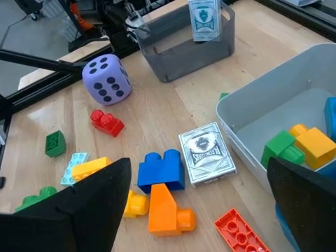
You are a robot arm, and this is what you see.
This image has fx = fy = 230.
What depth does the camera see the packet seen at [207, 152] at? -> 33.5 cm
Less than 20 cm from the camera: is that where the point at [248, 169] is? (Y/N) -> N
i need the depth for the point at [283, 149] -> 24.8 cm
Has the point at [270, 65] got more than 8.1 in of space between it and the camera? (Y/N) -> Y
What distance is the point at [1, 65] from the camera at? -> 303.5 cm
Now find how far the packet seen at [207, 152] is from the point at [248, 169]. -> 6.3 cm
